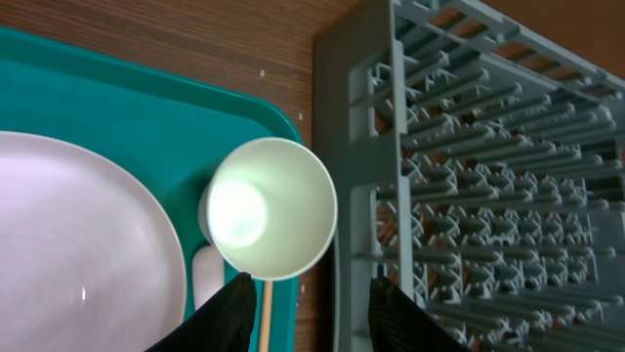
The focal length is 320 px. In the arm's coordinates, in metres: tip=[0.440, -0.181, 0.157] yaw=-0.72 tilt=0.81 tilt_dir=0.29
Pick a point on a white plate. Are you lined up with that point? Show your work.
White plate: pixel (94, 279)
Where the gripper would land if lowered straight down: (207, 260)
Error right in the picture ≈ -0.067 m
Error up in the picture ≈ -0.011 m
Picture right, in the arm's axes = (cos(yaw), sin(yaw)) = (cos(-0.72), sin(-0.72)) = (0.752, -0.659)
Picture up, in the arm's axes = (-sin(yaw), cos(yaw)) = (0.659, 0.752)
Move = error right * picture right + error up * picture up = -0.067 * (0.752, -0.659) + (-0.011) * (0.659, 0.752) = (-0.058, 0.036) m
Goal = tip + move = (0.440, -0.181) + (-0.058, 0.036) = (0.382, -0.145) m
Distance to move = sqrt((-0.058)^2 + 0.036^2) = 0.068 m
Lined up (within 0.02 m)? 0.068 >= 0.02, so no
